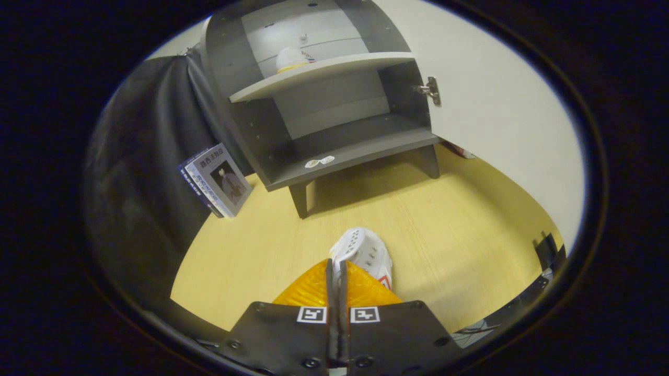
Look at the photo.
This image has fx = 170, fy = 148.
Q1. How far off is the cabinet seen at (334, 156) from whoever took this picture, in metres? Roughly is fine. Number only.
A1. 0.32

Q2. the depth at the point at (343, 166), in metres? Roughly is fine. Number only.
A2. 0.30

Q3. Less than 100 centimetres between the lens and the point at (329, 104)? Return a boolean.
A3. true

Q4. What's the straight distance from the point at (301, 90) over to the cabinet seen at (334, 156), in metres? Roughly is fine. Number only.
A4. 0.34

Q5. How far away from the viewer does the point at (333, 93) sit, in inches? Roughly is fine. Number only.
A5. 18

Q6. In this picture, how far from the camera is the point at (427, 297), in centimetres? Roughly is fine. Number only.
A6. 18

